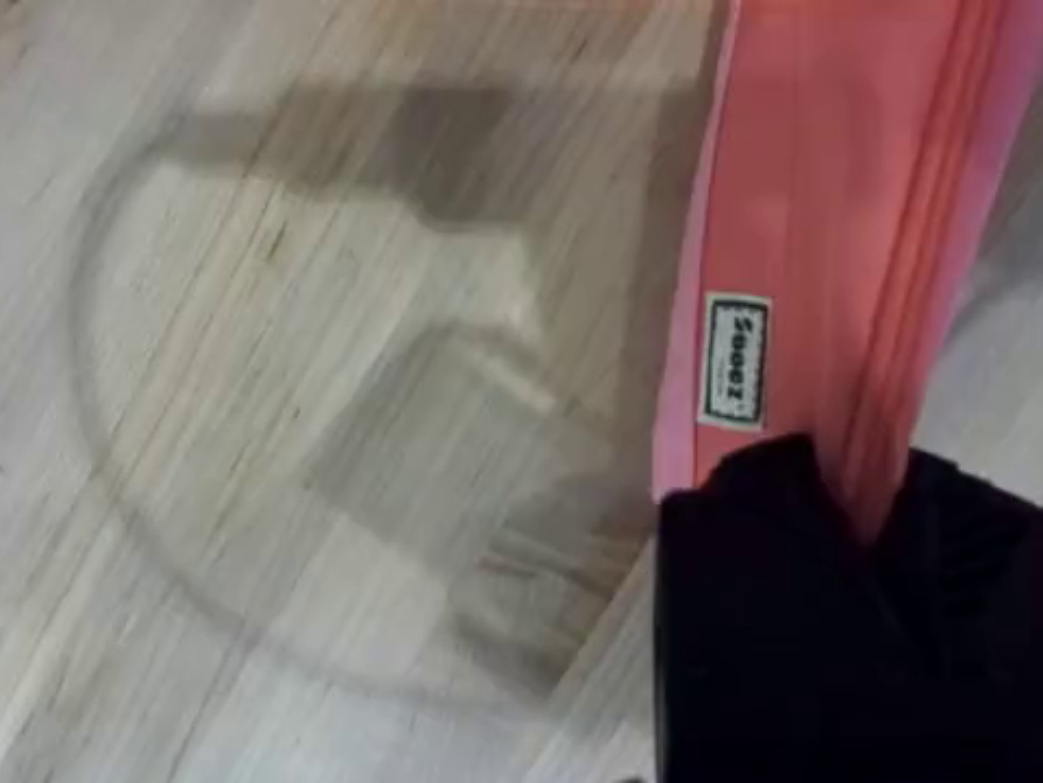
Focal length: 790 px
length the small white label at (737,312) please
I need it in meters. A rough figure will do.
Around 0.03m, longest side.
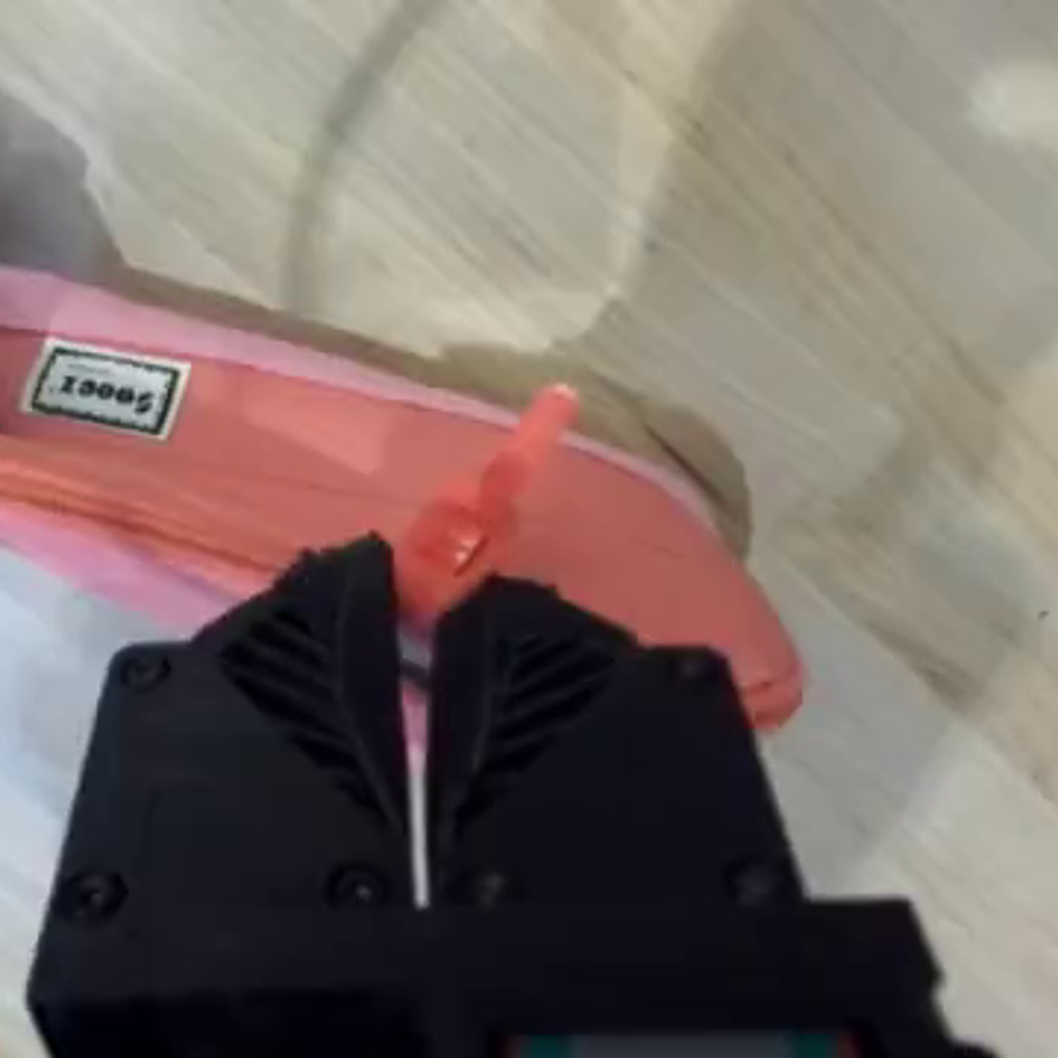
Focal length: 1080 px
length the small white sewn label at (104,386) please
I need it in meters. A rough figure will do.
Around 0.04m, longest side.
